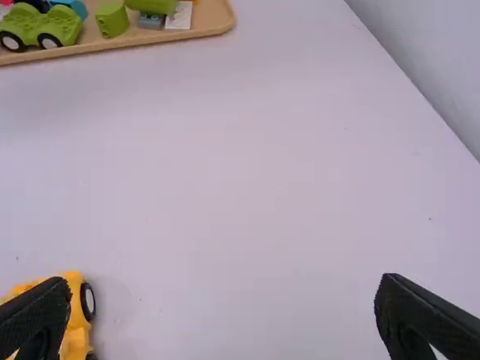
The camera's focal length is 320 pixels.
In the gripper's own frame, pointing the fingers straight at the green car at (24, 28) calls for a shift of 9.4 inches to the left and 2.6 inches up.
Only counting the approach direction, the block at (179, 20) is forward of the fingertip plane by 15.7 inches.
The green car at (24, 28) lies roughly 16.7 inches from the fingertips.
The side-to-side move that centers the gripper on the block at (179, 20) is 2.4 inches to the left.
